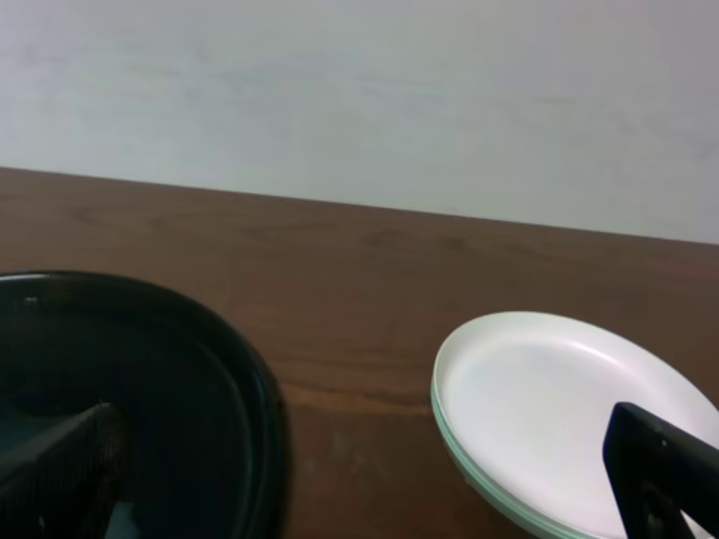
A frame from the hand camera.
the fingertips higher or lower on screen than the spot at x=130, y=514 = higher
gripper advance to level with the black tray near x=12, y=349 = 8.2 in
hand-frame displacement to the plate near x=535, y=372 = 5.1 in to the right, then 5.7 in down, then 8.6 in forward
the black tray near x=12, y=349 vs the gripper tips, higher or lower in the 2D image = higher
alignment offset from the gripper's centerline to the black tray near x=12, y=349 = 9.5 in to the left, then 4.8 in down
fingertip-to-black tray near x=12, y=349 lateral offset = 9.5 in to the left
